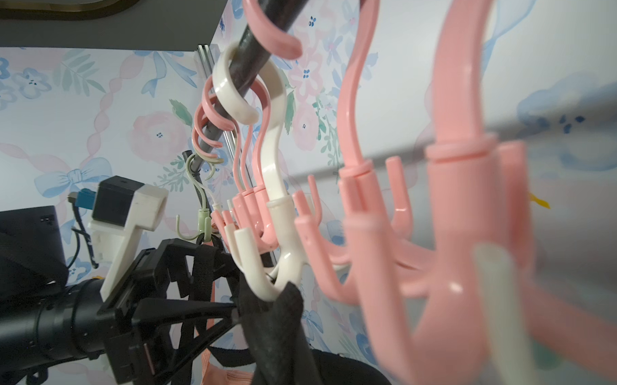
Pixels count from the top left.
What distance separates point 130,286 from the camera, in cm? Roughly 18.5 cm.
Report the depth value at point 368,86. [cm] Point 368,86 sits about 34.3 cm away.
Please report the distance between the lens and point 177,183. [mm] I'd say 639 mm.
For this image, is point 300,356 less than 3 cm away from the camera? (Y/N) N
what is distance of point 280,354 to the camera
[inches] Point 280,354 sits about 2.7 in away.
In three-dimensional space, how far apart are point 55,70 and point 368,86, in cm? Somewhere around 70.9 cm.
